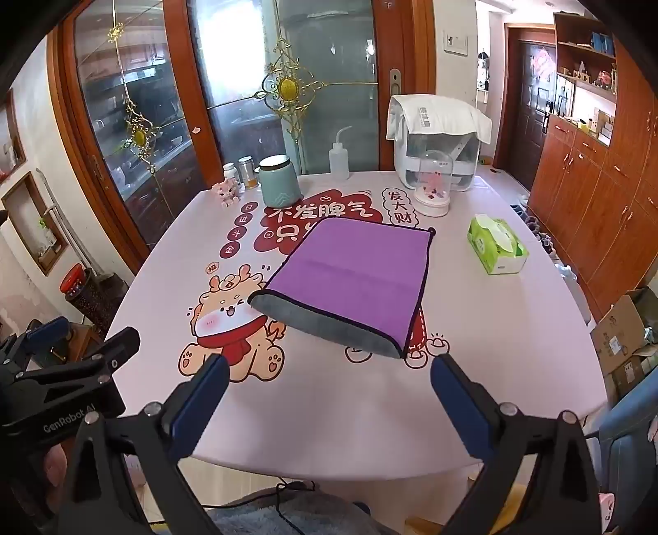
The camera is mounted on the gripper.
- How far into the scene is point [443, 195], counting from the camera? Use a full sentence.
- In this image, the depth of point [443, 195] is roughly 60.5 cm.
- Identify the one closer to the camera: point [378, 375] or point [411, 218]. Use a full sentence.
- Of the two, point [378, 375] and point [411, 218], the one nearest the camera is point [378, 375].
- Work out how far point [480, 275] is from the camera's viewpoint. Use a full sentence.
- Seen from the camera, point [480, 275] lies at a depth of 47.6 cm.
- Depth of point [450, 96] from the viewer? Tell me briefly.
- The z-distance from the camera to point [450, 96] is 60.5 cm.
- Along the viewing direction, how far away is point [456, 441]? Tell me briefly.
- The range from the camera to point [456, 441] is 27.6 cm.
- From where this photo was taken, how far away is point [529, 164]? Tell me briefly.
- By my estimate, point [529, 164] is 203.9 cm from the camera.
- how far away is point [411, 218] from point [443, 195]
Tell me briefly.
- The distance from point [443, 195] to point [411, 218] is 11.7 cm.
